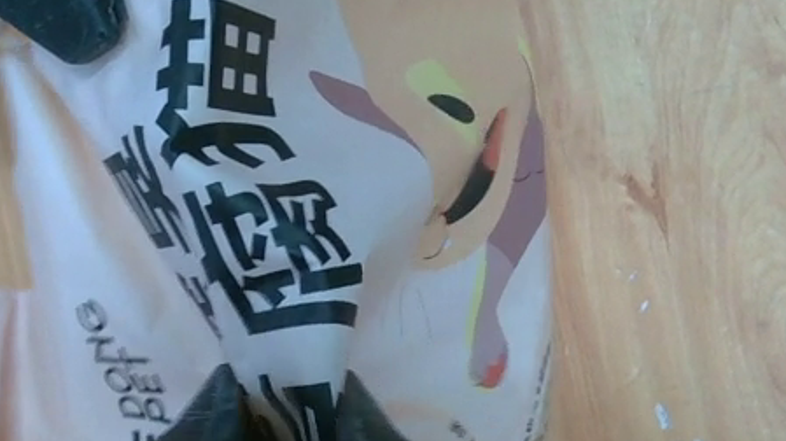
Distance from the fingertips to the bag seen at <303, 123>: 5.1 centimeters.
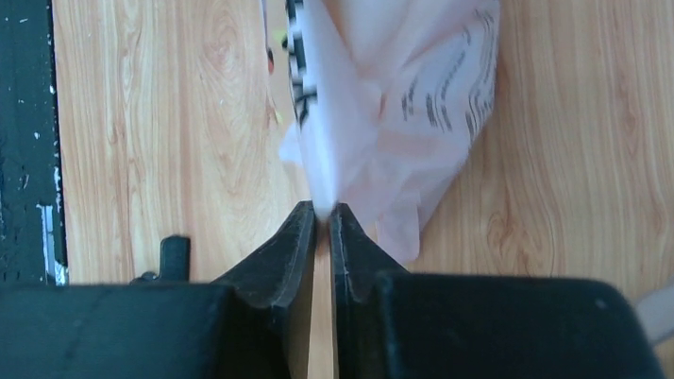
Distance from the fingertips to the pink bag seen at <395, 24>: 7.9 centimeters.
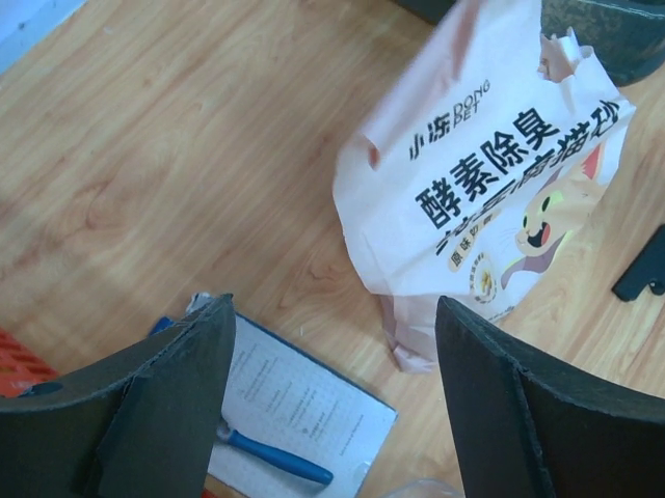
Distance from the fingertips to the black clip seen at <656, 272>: 44.0 centimeters.
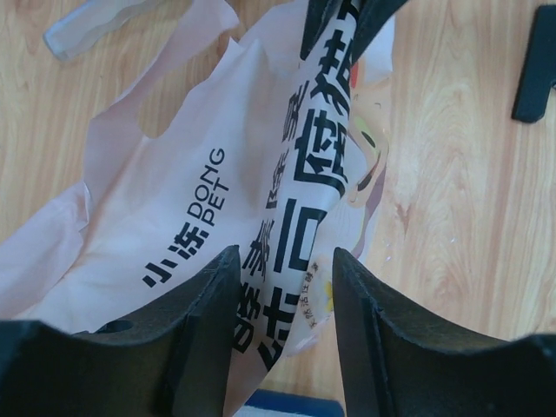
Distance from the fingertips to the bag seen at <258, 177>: 3.9 centimeters.
